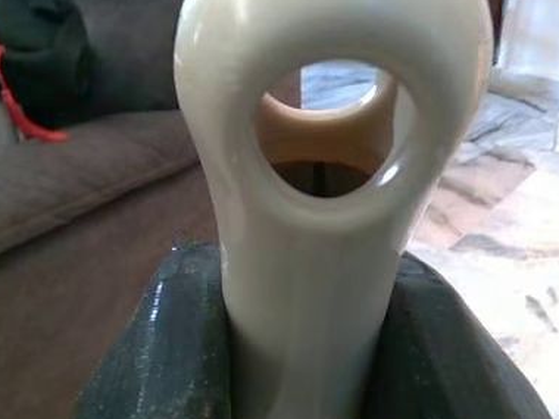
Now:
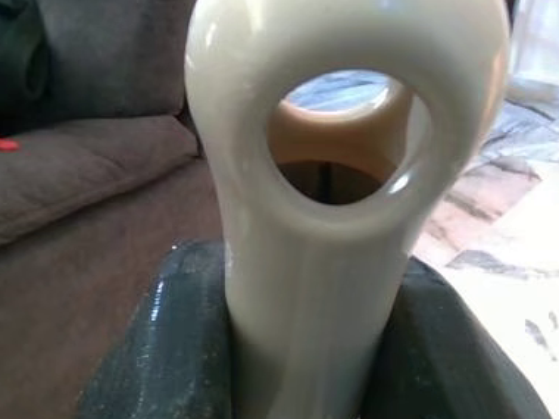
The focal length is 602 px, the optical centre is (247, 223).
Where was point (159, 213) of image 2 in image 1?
[194, 198]
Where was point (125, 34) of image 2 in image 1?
[161, 34]
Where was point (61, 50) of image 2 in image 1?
[100, 50]
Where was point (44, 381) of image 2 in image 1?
[93, 354]
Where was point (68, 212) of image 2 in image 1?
[116, 196]
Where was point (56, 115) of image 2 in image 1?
[97, 109]
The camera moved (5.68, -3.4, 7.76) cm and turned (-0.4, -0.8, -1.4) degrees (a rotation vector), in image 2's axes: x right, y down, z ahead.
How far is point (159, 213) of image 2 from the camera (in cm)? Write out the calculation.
In image 1: (194, 198)
Lens distortion: small
With the camera's turn undone = (194, 198) rotated by (0.4, 0.8, 1.4) degrees = (203, 193)
Shift in x = 203 - 159 = 44 px
Pixels from centre = 203 - 247 = -44 px
Depth = (focal length * move right - pixels from centre * move ahead) / shift = (602 * 5.68 - (-44) * 7.76) / 44 = (3419.36 - (-341.44)) / 44 = 3760.8 / 44 = 85.5 cm
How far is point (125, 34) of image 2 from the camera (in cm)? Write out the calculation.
In image 1: (161, 34)
Lens distortion: small
With the camera's turn undone = (161, 34) rotated by (0.4, 0.8, 1.4) degrees = (174, 28)
Shift in x = 174 - 125 = 49 px
Pixels from centre = 174 - 247 = -73 px
Depth = (focal length * move right - pixels from centre * move ahead) / shift = (602 * 5.68 - (-73) * 7.76) / 49 = (3419.36 - (-566.48)) / 49 = 3985.84 / 49 = 81.3 cm
